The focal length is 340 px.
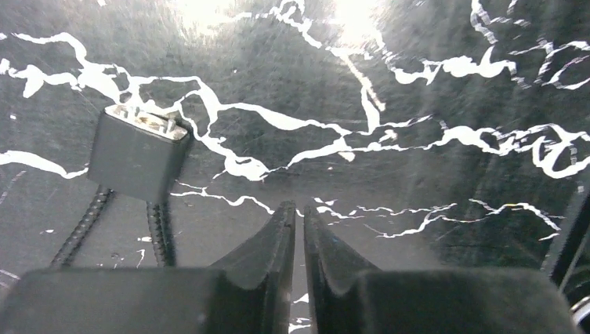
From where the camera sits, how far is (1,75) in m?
0.140

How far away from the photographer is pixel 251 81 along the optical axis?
0.150 m

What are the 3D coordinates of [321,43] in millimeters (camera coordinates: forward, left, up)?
(147, -12, 53)

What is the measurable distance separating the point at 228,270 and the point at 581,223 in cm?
22.6

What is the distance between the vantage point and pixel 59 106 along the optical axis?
14.6 centimetres

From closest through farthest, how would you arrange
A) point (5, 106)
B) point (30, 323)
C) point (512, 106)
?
point (30, 323), point (5, 106), point (512, 106)

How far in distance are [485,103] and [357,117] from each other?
0.210 feet

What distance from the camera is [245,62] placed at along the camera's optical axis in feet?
0.481

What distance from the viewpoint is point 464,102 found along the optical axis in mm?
162

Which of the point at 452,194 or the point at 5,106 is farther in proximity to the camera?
the point at 452,194

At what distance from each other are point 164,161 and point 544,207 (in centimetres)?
20.3

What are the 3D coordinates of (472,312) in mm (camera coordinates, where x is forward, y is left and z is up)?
(31, -16, -14)

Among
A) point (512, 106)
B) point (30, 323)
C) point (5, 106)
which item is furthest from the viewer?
point (512, 106)

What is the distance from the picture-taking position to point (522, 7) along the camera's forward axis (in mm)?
149

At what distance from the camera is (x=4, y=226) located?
6.40 inches

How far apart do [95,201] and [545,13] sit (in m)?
0.224

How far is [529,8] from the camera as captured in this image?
0.149 m

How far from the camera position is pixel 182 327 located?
1.54 inches

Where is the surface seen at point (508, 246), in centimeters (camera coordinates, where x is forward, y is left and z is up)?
(19.5, -12.6, -4.7)

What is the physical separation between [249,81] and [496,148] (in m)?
0.129

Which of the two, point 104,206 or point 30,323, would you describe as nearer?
point 30,323

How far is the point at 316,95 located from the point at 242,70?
0.035m

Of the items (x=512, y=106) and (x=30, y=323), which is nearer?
(x=30, y=323)
